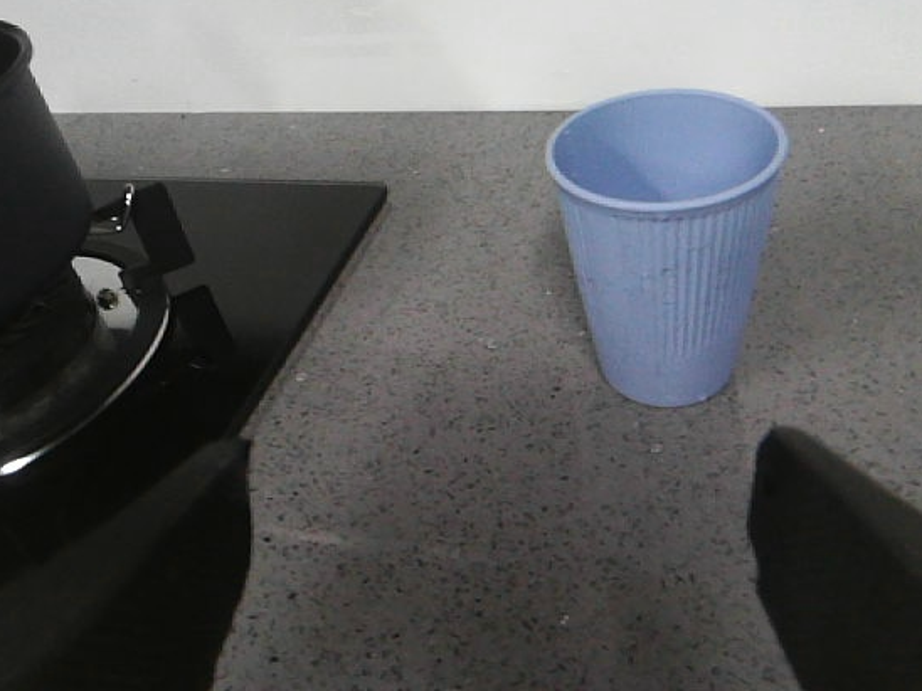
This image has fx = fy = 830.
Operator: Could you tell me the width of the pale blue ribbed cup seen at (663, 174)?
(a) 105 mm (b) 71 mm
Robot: (b)
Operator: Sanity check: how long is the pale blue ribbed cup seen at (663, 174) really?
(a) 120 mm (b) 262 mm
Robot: (a)
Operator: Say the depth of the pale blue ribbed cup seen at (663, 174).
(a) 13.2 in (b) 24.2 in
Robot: (a)
